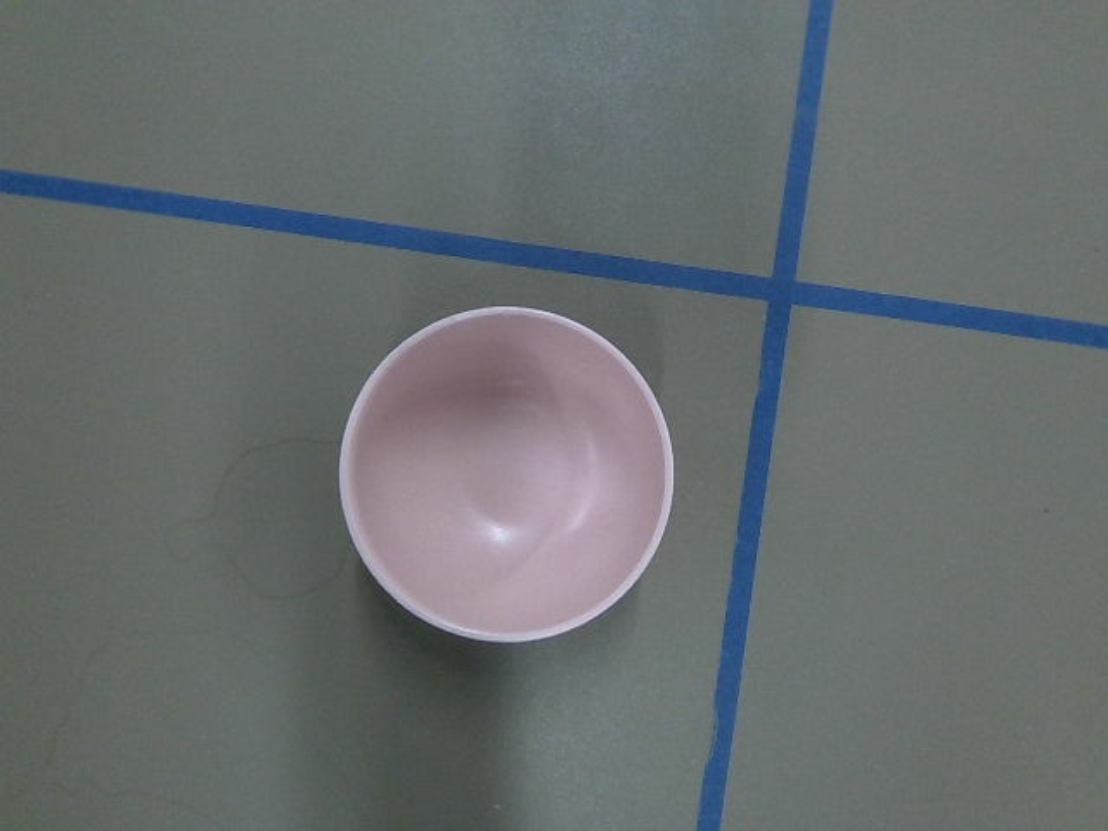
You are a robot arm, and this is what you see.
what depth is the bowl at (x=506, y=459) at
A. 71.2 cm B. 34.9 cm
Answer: B
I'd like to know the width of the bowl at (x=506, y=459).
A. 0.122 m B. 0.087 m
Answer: A
